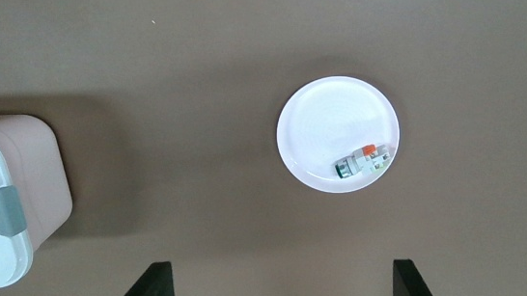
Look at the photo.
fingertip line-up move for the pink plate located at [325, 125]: 4.2 cm right; 2.1 cm up.
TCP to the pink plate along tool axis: 41.6 cm.
